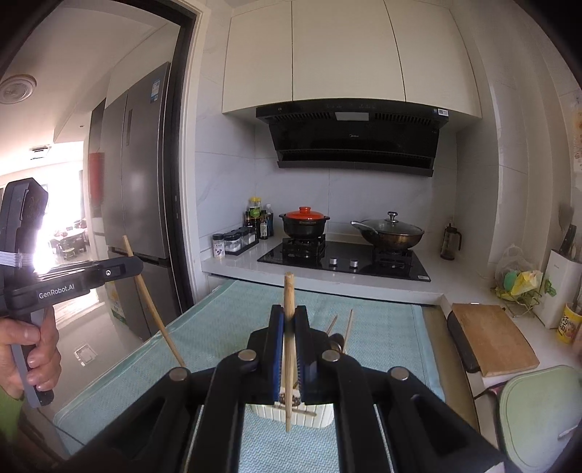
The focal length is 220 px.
### To drag the lidded wok away from the centre of the photo, which way should it be pulled, left or right?
right

### If the robot was trying to centre the fridge at (138,174), did its aim overshoot to the left?
no

